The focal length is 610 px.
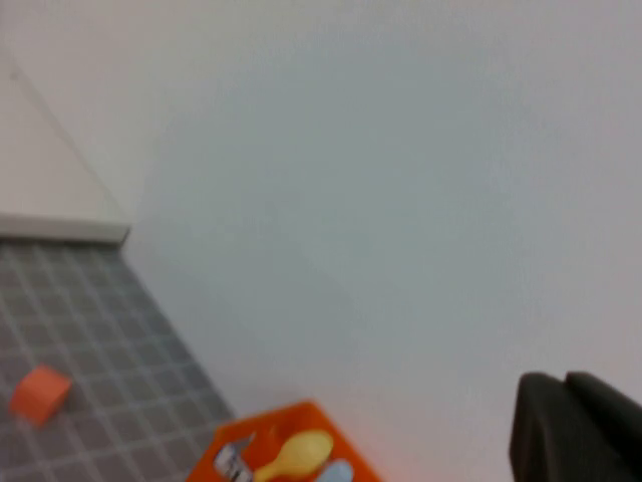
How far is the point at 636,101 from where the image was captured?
0.456m

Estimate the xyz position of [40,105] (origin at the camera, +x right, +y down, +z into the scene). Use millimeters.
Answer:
(-496, -265, 1093)

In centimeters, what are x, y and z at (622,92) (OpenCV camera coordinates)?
(22.9, -12.2, 46.3)

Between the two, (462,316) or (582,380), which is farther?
(462,316)

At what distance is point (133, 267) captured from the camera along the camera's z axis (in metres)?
0.869

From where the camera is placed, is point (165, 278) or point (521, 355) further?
point (165, 278)

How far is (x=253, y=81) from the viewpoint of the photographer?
73.0 cm

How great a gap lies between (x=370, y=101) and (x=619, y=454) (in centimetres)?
55.6

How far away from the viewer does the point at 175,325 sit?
798 mm

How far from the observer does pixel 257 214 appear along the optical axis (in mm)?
710

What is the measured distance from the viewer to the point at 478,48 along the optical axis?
0.540m

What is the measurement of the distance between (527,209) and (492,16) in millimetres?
173

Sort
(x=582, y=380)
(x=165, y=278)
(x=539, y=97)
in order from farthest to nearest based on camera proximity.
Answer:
(x=165, y=278), (x=539, y=97), (x=582, y=380)

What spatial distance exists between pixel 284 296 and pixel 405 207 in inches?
6.99

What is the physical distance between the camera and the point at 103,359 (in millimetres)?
689

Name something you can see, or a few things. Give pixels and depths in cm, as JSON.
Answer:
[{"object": "holder", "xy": [251, 441], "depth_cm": 58.5}]

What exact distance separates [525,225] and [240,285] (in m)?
0.345

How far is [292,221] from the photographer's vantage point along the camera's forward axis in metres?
0.672
